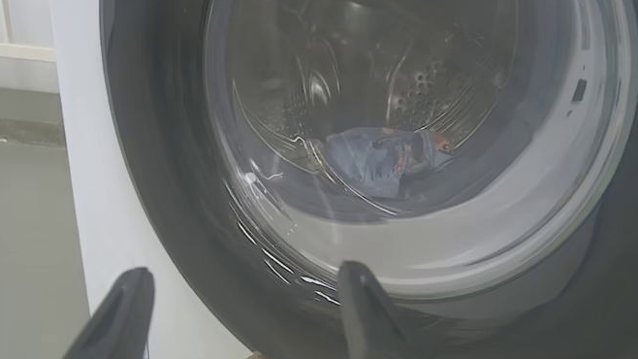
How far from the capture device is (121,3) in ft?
1.22

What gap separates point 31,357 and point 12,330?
2.92 inches

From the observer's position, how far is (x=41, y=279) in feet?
2.58

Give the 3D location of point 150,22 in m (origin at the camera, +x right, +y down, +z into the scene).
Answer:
(-0.139, -0.131, 0.395)

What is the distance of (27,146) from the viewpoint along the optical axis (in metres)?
1.23

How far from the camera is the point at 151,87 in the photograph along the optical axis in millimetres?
410

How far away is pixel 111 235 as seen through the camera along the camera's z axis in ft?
1.68

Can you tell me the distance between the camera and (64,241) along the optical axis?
0.90m

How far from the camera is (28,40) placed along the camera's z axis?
1.19m

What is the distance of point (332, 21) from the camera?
1.441 ft

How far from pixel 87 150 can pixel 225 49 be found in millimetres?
185

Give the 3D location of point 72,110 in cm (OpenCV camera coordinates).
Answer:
(-24.2, -6.9, 45.1)

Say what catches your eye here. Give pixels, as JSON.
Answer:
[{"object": "clothes", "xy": [379, 155]}]
